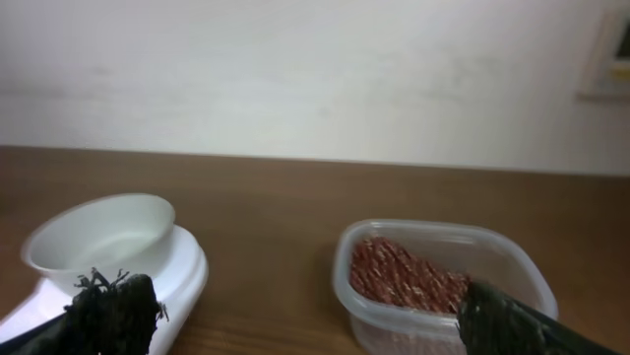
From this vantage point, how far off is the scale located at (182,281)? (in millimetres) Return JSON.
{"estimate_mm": 306}
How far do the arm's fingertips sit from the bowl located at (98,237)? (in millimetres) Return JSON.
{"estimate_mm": 338}
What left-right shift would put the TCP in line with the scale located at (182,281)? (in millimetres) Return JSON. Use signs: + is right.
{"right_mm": -126}
